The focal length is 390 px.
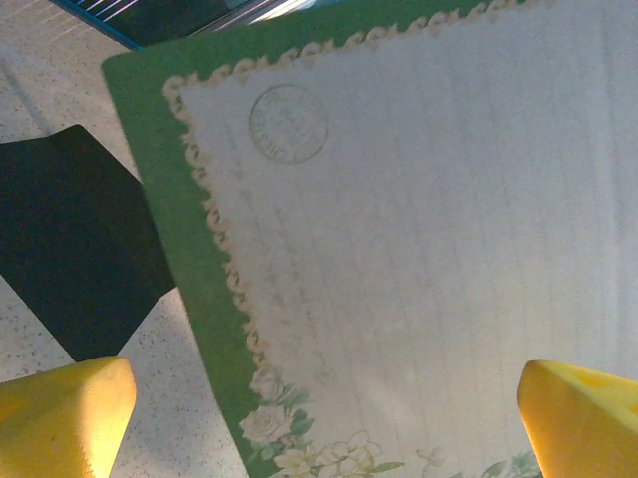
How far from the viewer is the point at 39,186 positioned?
302 millimetres

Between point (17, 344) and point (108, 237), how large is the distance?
13.6 cm

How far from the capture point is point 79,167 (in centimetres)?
34.6

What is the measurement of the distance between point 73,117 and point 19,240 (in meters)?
0.177

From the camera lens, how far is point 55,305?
269mm

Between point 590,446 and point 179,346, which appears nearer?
point 590,446

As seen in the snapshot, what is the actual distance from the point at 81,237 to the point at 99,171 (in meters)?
0.069

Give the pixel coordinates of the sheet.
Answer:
(399, 250)

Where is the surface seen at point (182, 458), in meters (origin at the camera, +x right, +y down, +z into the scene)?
(-0.113, 0.183, 0.319)

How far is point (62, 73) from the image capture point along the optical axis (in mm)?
400

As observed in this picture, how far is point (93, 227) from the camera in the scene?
34.0cm

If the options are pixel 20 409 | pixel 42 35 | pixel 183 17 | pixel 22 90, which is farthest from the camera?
pixel 183 17

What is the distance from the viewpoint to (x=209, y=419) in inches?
14.86

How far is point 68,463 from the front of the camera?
0.239 feet

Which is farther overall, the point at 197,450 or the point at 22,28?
the point at 22,28

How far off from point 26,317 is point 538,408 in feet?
0.935

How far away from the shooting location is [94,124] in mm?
413

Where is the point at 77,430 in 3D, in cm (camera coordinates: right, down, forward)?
(-4.7, 3.8, 7.5)
